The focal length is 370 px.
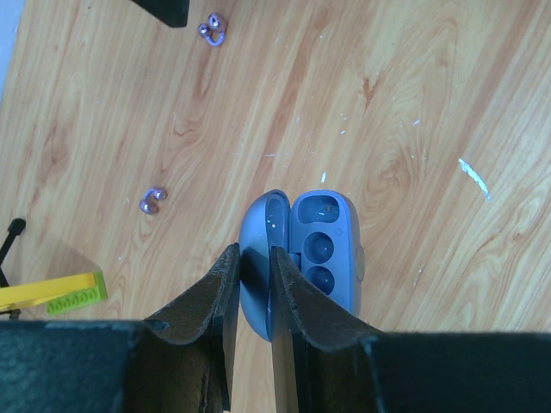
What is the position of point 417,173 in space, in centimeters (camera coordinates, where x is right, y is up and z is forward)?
(10.1, 2.4, 27.2)

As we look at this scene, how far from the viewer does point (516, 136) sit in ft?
0.808

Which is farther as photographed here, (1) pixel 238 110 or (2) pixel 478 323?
(1) pixel 238 110

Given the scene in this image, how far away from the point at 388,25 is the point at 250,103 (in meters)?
0.126

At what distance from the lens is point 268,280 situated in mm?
136

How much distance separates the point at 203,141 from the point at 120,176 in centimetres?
11.6

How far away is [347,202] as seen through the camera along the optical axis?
0.499ft

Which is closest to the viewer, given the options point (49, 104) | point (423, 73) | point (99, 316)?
point (423, 73)

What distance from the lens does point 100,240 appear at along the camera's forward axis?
412 millimetres

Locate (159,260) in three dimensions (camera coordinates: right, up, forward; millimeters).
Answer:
(-118, -55, 373)

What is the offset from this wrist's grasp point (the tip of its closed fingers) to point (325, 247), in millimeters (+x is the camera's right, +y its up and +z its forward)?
(28, 2, 4)

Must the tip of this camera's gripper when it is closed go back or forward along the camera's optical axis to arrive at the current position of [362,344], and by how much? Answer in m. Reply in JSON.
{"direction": "back", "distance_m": 0.113}

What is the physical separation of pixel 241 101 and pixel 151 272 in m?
0.195

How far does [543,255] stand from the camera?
0.781 ft

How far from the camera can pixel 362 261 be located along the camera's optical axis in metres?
0.159

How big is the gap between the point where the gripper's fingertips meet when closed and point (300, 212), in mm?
26

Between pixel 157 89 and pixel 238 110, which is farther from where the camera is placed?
pixel 157 89

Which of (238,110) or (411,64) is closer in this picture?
(411,64)

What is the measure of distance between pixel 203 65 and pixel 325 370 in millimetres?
356

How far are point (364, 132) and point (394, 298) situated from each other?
12.6cm

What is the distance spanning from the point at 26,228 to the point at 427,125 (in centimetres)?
49.1

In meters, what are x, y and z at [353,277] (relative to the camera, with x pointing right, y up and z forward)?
(0.030, -0.028, 0.145)

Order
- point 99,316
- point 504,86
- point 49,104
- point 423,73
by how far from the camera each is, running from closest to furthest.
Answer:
point 504,86 → point 423,73 → point 99,316 → point 49,104

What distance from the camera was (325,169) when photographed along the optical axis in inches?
11.86

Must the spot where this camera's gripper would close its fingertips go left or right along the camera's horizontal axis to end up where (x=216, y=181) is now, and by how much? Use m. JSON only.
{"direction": "left", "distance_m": 0.047}

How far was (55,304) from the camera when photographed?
1.385ft

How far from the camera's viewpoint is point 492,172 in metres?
0.252
